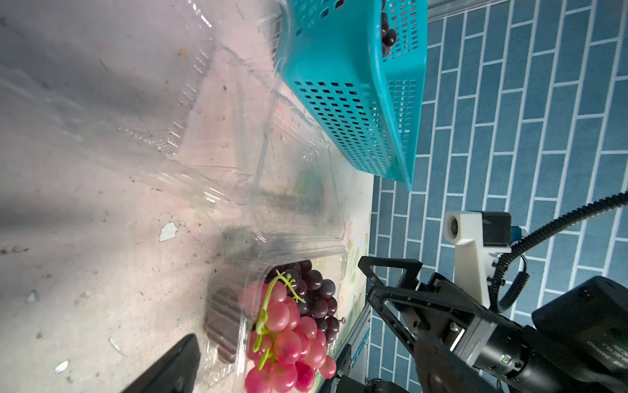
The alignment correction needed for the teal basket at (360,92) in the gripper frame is 1.8 in right and 3.4 in up.
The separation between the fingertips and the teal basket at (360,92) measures 6.9 in.
